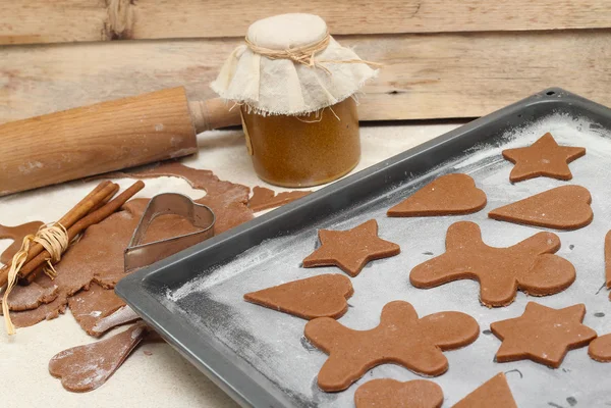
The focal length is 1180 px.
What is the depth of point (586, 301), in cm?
68.1
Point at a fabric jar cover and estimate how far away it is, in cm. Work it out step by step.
Location: (286, 72)
Edges: (219, 74), (376, 70)
Size in the image = sqrt((376 - 219)**2 + (74 - 70)**2) = 157 px
Real size ~ 10.7 cm
Distance from the camera = focal length * real size / size in the image = 1180 * 10.7 / 157 = 80.4 cm
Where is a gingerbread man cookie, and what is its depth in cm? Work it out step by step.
Location: (390, 344)
Edges: (313, 344), (478, 329)
Size in the image = sqrt((478 - 313)**2 + (344 - 329)**2) = 166 px
Real size ~ 9.3 cm
Distance from the camera = focal length * real size / size in the image = 1180 * 9.3 / 166 = 66.1 cm
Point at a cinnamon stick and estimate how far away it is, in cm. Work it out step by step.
Location: (84, 225)
Edges: (0, 283), (143, 183)
Size in the image = sqrt((143 - 0)**2 + (283 - 183)**2) = 174 px
Real size ~ 12.1 cm
Distance from the camera = focal length * real size / size in the image = 1180 * 12.1 / 174 = 82.1 cm
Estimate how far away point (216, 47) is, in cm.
93.2
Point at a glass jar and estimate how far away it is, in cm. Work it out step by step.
Location: (303, 145)
Edges: (248, 150), (359, 140)
Size in the image = sqrt((359 - 248)**2 + (150 - 140)**2) = 111 px
Real size ~ 8.0 cm
Distance from the camera = focal length * real size / size in the image = 1180 * 8.0 / 111 = 85.0 cm
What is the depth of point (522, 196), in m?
0.769
